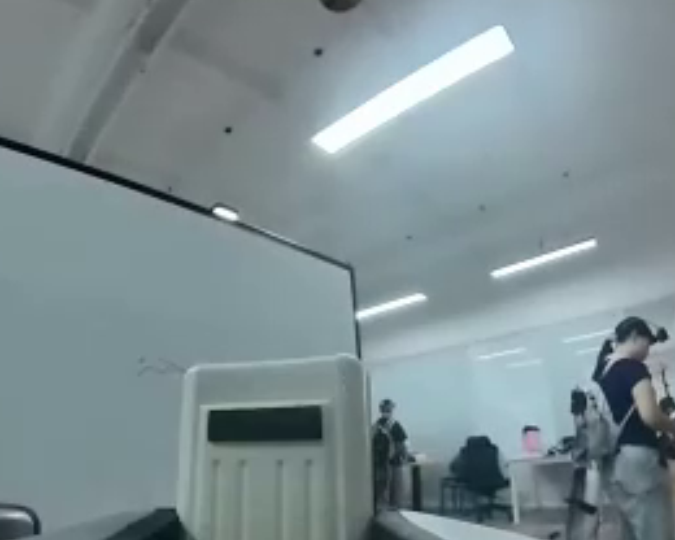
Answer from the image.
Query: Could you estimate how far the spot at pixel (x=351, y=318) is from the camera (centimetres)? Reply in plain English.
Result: Along the camera's viewing axis, the spot at pixel (x=351, y=318) is 129.4 centimetres out.
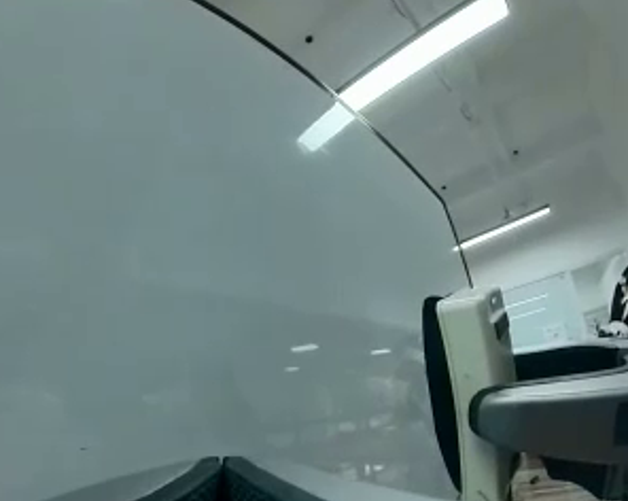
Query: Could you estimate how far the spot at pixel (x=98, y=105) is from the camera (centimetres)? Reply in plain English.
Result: Along the camera's viewing axis, the spot at pixel (x=98, y=105) is 19.0 centimetres out.
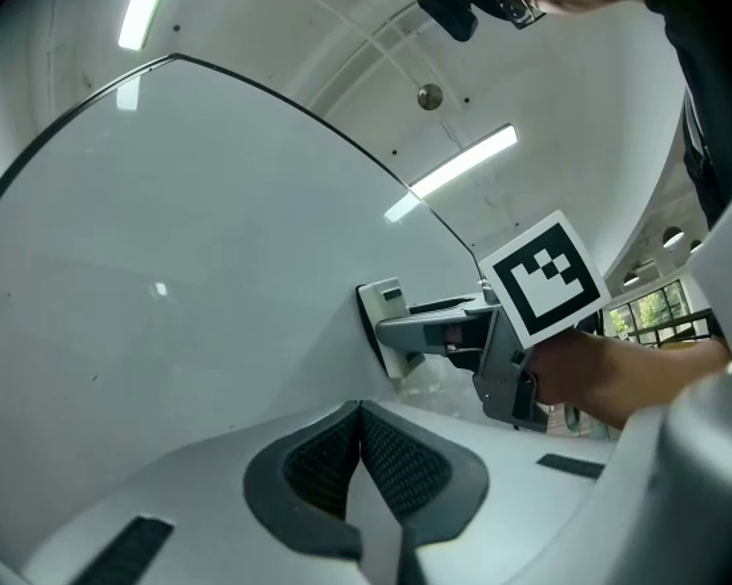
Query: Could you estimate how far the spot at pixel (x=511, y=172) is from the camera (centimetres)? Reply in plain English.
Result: Along the camera's viewing axis, the spot at pixel (x=511, y=172) is 244.3 centimetres out.
